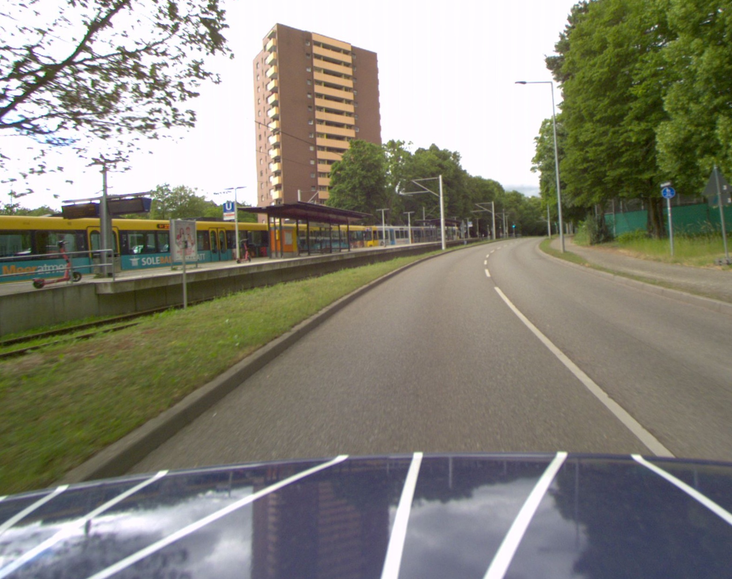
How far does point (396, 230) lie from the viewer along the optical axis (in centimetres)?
5642

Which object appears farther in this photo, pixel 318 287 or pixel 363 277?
pixel 363 277

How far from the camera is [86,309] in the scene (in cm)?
1343

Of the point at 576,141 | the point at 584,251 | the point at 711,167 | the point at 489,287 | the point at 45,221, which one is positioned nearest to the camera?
the point at 489,287

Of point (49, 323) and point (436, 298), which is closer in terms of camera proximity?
point (436, 298)

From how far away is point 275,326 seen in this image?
7.50 meters

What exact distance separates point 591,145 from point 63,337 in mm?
24843

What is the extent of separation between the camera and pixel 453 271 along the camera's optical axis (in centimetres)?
1676

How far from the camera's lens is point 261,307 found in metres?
9.51

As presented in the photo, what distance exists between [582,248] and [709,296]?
60.4 feet

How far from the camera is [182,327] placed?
26.2ft

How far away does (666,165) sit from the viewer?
14893mm

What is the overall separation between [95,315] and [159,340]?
26.2ft

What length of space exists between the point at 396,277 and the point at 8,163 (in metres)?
12.4

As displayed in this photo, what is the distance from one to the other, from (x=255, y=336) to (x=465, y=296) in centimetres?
565

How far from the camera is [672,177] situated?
1681cm

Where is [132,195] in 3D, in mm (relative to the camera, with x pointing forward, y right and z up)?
(15945, -8094, 3398)

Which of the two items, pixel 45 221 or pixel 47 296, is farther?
pixel 45 221

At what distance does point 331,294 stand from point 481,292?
3889mm

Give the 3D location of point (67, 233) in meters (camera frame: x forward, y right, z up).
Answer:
(21.28, -13.43, 2.72)

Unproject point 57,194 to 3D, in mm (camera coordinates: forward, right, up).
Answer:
(6008, -3951, 1266)

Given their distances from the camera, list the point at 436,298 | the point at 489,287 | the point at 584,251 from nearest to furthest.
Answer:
the point at 436,298 < the point at 489,287 < the point at 584,251

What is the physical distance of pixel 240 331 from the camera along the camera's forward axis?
716 cm
